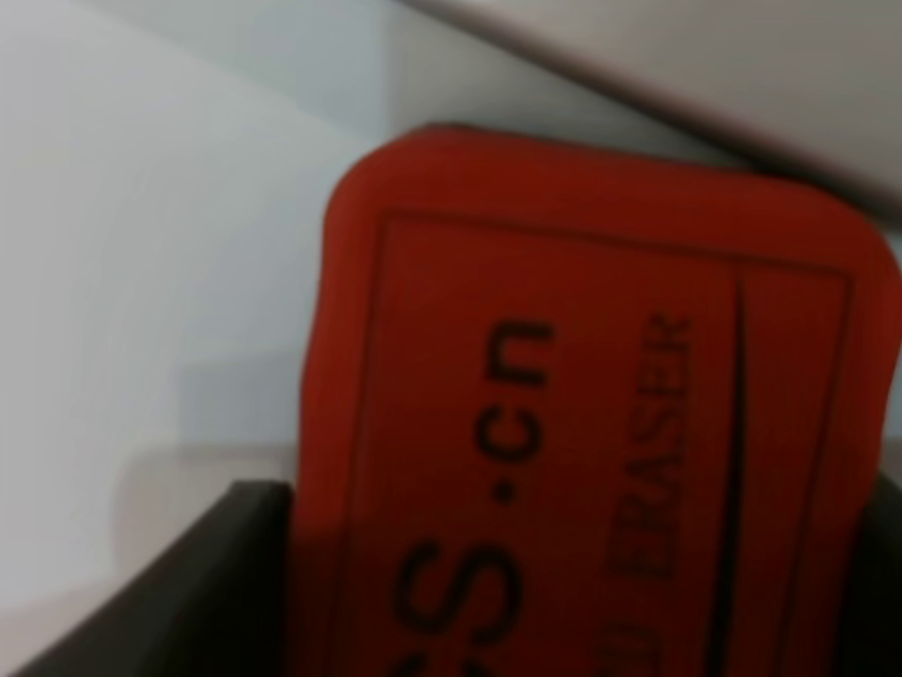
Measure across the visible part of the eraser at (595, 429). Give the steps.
Physical size ~ 5.5 cm
Edge pixels: (302, 392), (877, 466)
Size in pixels = sqrt((877 - 302)**2 + (466 - 392)**2) = 580 px
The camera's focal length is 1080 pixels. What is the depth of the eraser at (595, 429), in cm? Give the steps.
Depth = focal length * physical size / size in pixels = 1080 * 5.5 / 580 = 10.2 cm
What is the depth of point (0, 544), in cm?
13.4
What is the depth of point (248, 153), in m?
0.12
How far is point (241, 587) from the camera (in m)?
0.10
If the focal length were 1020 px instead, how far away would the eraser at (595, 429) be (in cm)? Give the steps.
Depth = focal length * physical size / size in pixels = 1020 * 5.5 / 580 = 9.7 cm
